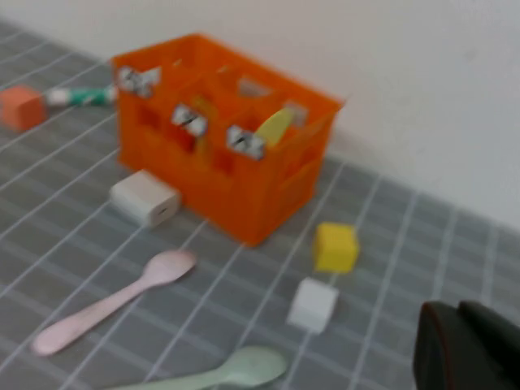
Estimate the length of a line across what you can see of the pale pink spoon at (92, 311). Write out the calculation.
Real size ≈ 15.4 cm
Opposite edges: (32, 348), (189, 253)
Size in the image = √((189 - 32)² + (348 - 253)²) = 184 px
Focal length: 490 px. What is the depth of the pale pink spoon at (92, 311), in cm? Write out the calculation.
Depth = focal length × real size / size in the image = 490 × 15.4 / 184 = 41.0 cm
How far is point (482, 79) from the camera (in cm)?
54.2
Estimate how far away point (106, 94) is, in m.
0.666
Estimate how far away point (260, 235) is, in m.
0.503
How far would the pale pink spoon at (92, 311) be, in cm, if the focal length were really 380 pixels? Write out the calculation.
Depth = focal length × real size / size in the image = 380 × 15.4 / 184 = 31.8 cm
